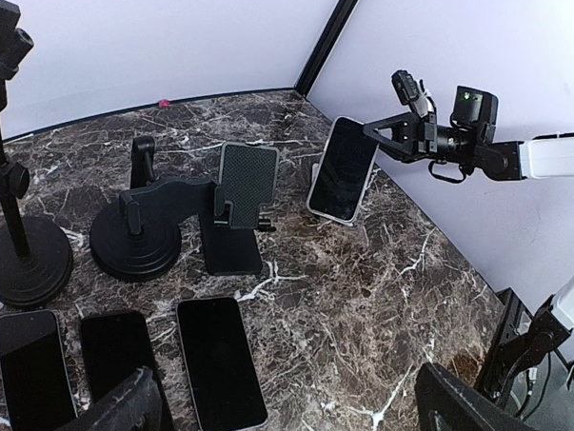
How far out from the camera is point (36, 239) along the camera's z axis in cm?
28.5

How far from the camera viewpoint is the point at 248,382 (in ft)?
0.986

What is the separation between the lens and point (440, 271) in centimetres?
54.8

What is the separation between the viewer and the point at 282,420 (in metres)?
0.293

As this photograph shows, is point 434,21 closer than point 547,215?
No

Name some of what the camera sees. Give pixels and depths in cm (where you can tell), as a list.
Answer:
- carbon-pattern phone (343, 172): 46.8 cm
- round-based black stand (139, 239)

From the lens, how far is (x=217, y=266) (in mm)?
377

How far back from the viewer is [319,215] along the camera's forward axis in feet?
1.680

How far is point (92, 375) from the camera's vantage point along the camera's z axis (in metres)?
0.242

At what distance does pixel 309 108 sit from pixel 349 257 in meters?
0.408

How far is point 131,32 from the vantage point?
41.5 centimetres

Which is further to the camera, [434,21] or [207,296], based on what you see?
[434,21]

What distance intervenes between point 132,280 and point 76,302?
68 mm

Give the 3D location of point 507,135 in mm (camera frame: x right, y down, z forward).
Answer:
(442, -159, 537)

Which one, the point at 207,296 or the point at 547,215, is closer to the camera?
the point at 207,296

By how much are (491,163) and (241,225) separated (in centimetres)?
36.0

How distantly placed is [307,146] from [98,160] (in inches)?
15.14

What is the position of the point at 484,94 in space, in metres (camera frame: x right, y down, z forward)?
(0.305, -0.185, 0.415)
